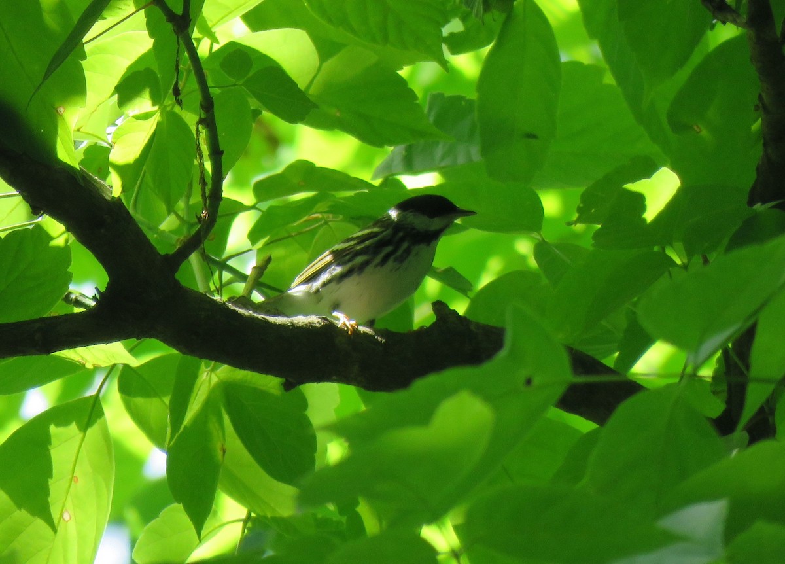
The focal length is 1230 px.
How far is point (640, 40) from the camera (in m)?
0.30
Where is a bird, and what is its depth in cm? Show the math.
Pixel: (371, 265)
Endpoints: (272, 313), (467, 210)
Apparent span = sqrt((467 - 272)**2 + (313 - 210)**2) = 221 px
Actual span ~ 8.8 cm
Distance = focal length * actual span / apparent span = 1230 * 8.8 / 221 = 49.0 cm
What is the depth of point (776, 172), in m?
0.32
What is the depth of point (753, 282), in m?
0.23
